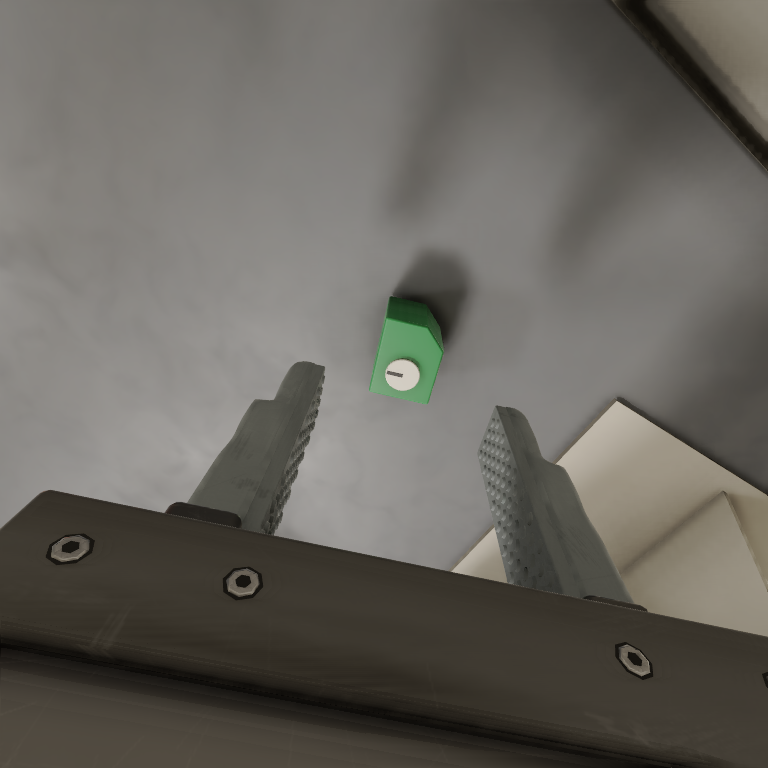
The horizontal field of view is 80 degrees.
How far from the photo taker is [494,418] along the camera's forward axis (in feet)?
0.482

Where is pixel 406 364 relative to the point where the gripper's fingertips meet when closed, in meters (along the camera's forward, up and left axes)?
(0.032, 0.017, -0.002)

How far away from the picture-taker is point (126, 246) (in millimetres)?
204

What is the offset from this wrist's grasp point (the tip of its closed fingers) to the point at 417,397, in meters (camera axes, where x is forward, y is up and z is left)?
(0.041, 0.003, -0.007)

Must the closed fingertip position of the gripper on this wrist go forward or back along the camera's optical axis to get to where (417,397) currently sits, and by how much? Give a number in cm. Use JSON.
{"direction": "forward", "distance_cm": 4.1}

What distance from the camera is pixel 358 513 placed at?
0.867 feet

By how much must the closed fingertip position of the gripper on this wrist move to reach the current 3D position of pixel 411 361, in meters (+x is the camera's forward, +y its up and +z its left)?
(0.032, 0.018, -0.004)

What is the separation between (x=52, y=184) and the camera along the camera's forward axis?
0.637ft

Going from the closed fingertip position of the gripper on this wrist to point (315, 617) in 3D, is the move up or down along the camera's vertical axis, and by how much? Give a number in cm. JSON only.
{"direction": "down", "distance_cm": 1.9}

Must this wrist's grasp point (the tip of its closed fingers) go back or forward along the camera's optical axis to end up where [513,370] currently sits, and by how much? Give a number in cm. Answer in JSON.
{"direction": "forward", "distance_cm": 6.8}

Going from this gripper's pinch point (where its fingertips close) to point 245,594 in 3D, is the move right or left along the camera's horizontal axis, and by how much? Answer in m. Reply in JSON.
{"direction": "left", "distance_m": 0.023}

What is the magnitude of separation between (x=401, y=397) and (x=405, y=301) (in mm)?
44

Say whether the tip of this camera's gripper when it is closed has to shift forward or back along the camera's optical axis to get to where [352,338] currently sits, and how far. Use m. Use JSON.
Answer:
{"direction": "forward", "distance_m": 0.065}

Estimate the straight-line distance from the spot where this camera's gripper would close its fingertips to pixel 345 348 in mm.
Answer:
76

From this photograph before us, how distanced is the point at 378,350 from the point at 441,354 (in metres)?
0.025

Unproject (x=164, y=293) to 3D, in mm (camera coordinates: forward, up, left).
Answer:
(212, 42, 102)

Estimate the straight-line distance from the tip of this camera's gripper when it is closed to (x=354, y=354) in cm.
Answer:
7.5

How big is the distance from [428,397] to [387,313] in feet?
0.129

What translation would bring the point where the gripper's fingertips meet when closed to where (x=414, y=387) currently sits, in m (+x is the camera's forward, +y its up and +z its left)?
(0.039, 0.007, -0.006)

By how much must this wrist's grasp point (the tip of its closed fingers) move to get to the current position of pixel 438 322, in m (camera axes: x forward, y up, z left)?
(0.059, 0.037, -0.018)
